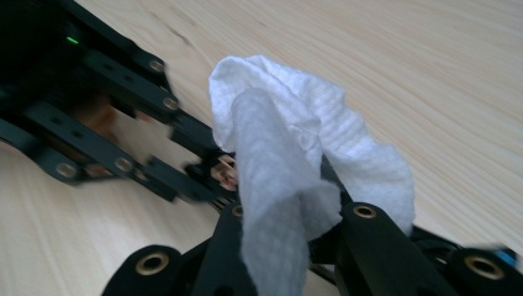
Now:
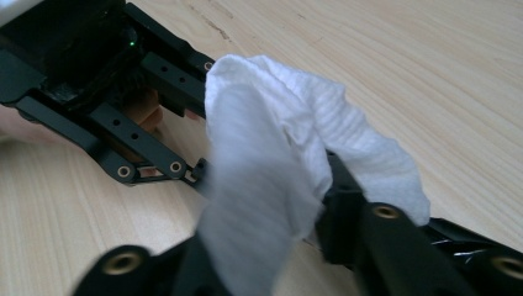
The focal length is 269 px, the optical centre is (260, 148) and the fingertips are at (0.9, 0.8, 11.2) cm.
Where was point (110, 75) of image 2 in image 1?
[45, 72]
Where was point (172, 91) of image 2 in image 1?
[119, 91]
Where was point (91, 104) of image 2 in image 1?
[26, 102]
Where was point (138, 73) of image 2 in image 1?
[80, 71]
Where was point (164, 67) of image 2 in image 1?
[109, 65]
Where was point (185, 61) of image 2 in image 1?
[130, 59]
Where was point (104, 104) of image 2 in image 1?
[41, 101]
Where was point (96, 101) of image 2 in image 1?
[32, 99]
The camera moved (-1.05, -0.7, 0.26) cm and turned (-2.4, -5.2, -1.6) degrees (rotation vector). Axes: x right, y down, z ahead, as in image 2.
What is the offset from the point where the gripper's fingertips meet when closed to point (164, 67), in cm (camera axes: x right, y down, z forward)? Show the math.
In image 1: (109, 65)
Lens distortion: small, but the parallax is too slight for a reliable depth
Depth ≈ 13.6 cm
Right of the camera = (x - centre x) · depth / focal length = (164 - 260) · 13.6 / 269 = -4.9 cm
Down from the camera = (y - centre y) · depth / focal length = (67 - 148) · 13.6 / 269 = -4.1 cm
From the fingertips = (right, down, depth) - fingertips = (-4.9, -4.1, 13.6) - (0.9, 0.8, 11.2) = (-5.8, -4.9, 2.4) cm
Between the fingers? no
